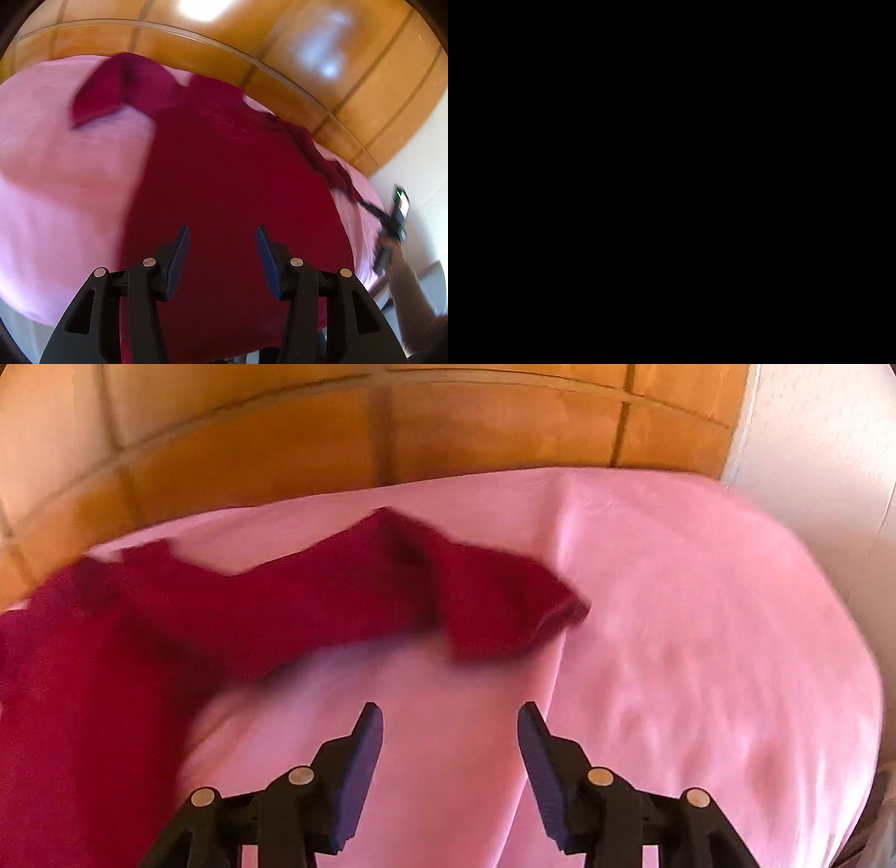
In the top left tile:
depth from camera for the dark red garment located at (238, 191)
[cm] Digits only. 23.0
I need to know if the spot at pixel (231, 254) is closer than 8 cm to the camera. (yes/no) no
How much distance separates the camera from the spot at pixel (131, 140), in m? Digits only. 0.197
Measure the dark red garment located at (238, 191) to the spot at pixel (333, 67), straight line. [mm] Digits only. 547
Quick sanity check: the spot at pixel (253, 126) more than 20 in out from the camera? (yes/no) no
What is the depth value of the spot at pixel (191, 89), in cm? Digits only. 33.0
